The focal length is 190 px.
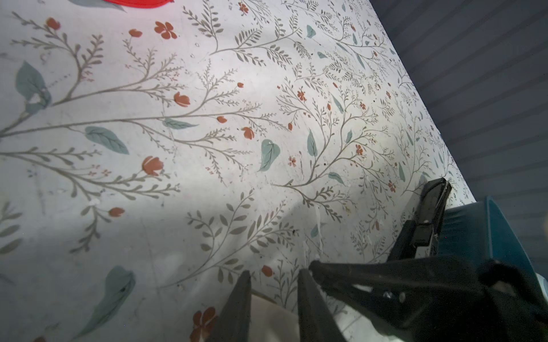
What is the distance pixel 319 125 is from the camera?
0.757 feet

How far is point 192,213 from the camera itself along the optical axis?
0.410ft

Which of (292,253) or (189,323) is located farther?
(292,253)

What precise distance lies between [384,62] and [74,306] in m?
0.576

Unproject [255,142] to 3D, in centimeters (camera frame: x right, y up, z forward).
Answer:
(-1.7, 2.4, 17.1)

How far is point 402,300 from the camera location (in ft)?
0.398

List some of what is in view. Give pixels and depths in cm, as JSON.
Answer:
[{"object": "stapler", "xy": [427, 215], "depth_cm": 26.8}]

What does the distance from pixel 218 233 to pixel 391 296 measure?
12.2 centimetres

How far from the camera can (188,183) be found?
0.425 ft

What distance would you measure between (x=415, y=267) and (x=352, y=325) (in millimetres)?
98

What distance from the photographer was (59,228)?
91mm

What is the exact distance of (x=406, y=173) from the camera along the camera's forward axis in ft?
1.052

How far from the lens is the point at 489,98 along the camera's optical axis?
18.74 inches

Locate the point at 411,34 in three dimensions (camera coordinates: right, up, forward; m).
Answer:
(0.395, 0.368, 0.552)

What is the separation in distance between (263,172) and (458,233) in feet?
1.056

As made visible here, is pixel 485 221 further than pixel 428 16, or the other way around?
pixel 428 16

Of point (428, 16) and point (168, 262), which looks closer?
point (168, 262)

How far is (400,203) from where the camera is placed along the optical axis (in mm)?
279
